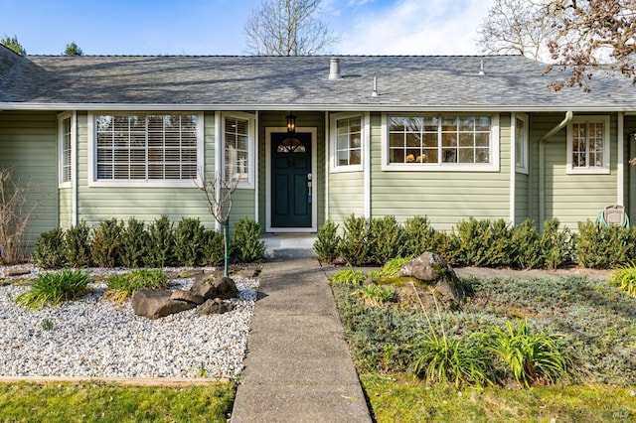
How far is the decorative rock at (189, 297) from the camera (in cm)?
451.6
